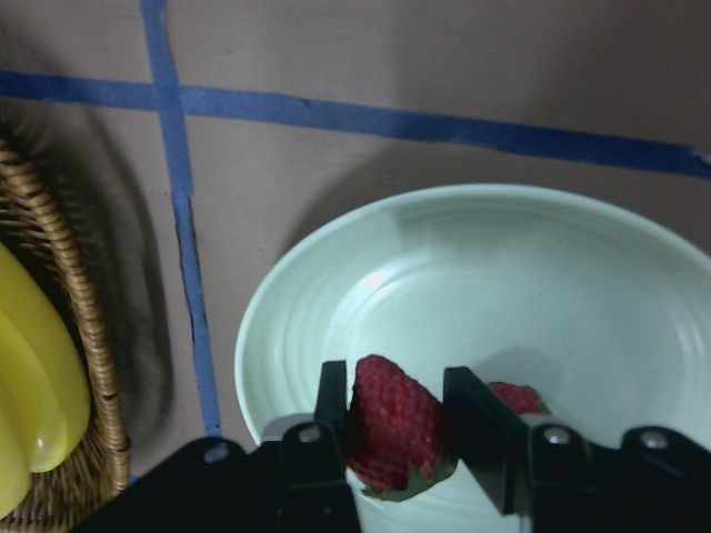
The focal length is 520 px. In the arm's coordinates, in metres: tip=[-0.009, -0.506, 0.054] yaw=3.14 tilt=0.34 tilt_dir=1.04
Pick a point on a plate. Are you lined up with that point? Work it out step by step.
Plate: pixel (549, 289)
Where the gripper would land: (401, 390)
Gap right in the picture: about 0.047 m
Gap up in the picture: about 0.014 m
Picture right, in the arm's axes = (cos(yaw), sin(yaw)) = (cos(3.14), sin(3.14)) = (-1.000, 0.002)
Picture up, in the arm's axes = (-sin(yaw), cos(yaw)) = (-0.002, -1.000)
Move = gap right * picture right + gap up * picture up = 0.047 * (-1.000, 0.002) + 0.014 * (-0.002, -1.000) = (-0.047, -0.014) m
Target = tip + move = (-0.009, -0.506) + (-0.047, -0.014) = (-0.056, -0.520) m
Distance to move = sqrt((-0.047)^2 + (-0.014)^2) = 0.049 m
Lined up (within 0.02 m)? 0.049 >= 0.02, so no
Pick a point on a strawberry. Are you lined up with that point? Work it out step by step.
Strawberry: pixel (398, 433)
Where the gripper would land: (401, 390)
Gap right in the picture: about 0.003 m
Gap up in the picture: about 0.010 m, after correcting for the viewing angle (in raw pixels, the point is below the landing spot)
Picture right, in the arm's axes = (cos(yaw), sin(yaw)) = (cos(3.14), sin(3.14)) = (-1.000, 0.002)
Picture up, in the arm's axes = (-sin(yaw), cos(yaw)) = (-0.002, -1.000)
Move = gap right * picture right + gap up * picture up = 0.003 * (-1.000, 0.002) + 0.010 * (-0.002, -1.000) = (-0.003, -0.010) m
Target = tip + move = (-0.009, -0.506) + (-0.003, -0.010) = (-0.012, -0.516) m
Distance to move = sqrt((-0.003)^2 + (-0.010)^2) = 0.010 m
Lined up (within 0.02 m)? 0.010 < 0.02, so yes
